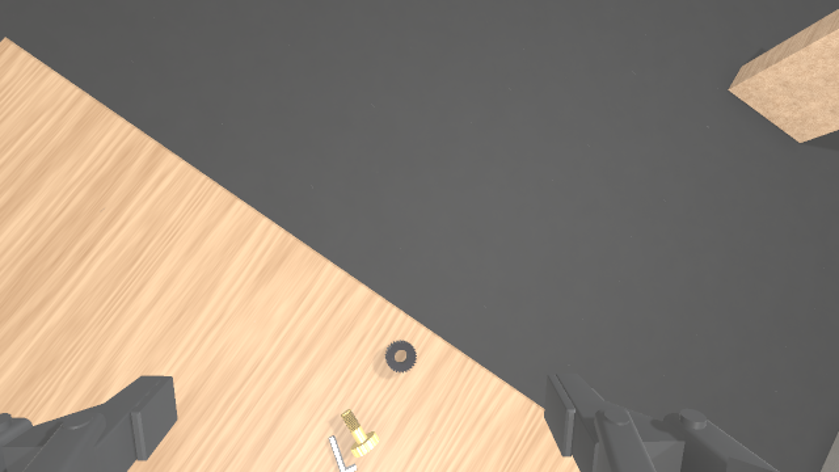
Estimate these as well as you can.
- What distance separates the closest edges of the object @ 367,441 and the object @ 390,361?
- 4.6 cm.
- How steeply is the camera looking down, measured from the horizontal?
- 79°.
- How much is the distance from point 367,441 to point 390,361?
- 6.5 cm.
